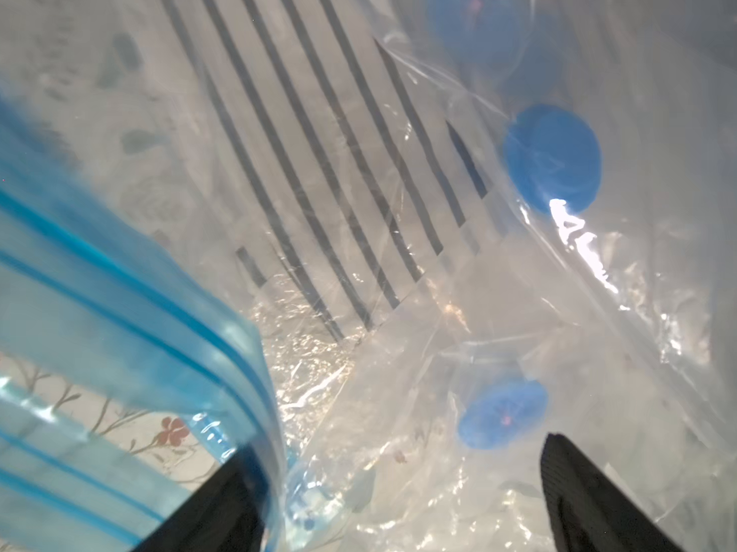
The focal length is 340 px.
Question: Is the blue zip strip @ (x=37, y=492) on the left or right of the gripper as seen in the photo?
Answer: left

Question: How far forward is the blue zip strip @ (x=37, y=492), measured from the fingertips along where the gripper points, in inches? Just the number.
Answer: 1.6

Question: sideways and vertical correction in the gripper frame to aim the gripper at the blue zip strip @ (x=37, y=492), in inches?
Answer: left: 7.5; down: 3.4

